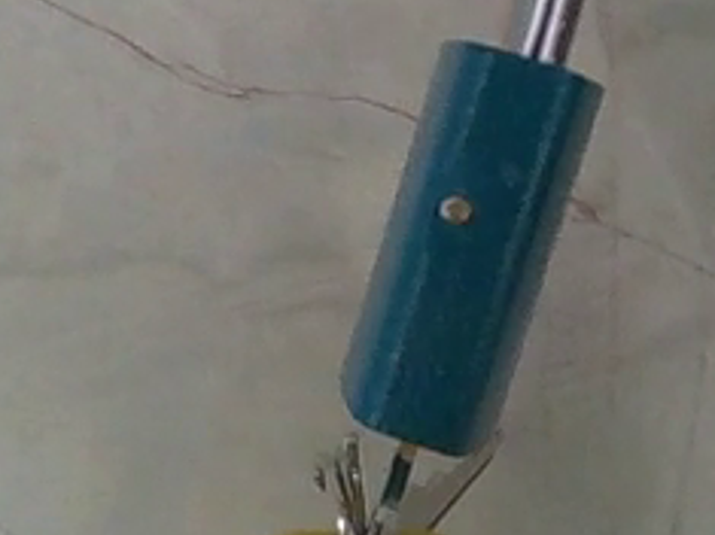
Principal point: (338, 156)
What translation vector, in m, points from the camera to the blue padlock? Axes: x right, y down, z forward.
(0.009, 0.006, 0.081)

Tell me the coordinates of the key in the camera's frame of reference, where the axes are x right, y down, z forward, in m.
(0.004, 0.026, 0.086)

